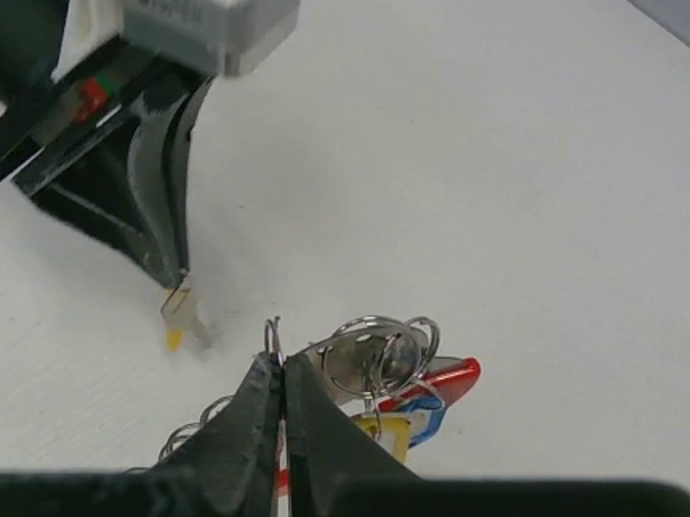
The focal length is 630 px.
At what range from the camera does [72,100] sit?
0.627 ft

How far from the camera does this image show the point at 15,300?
1.180 feet

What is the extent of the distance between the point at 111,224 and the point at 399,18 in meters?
0.375

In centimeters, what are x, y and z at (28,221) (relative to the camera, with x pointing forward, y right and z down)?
(39.1, -20.7, -2.4)

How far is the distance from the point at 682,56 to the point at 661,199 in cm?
17.8

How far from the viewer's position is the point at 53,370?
13.42 inches

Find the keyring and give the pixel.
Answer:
(276,333)

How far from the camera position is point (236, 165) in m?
0.443

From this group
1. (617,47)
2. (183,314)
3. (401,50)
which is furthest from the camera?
(617,47)

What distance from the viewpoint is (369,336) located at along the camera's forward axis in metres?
0.165

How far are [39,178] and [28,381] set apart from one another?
0.149 metres

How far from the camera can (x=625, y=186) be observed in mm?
491

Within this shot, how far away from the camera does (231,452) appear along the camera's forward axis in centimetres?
8.4

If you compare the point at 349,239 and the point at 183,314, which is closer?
the point at 183,314

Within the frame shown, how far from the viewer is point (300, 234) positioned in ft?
1.378

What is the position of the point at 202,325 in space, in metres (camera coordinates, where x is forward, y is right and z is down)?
(0.364, -0.085, 0.040)

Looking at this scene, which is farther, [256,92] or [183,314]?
[256,92]

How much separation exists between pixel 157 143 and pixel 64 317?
0.183 metres
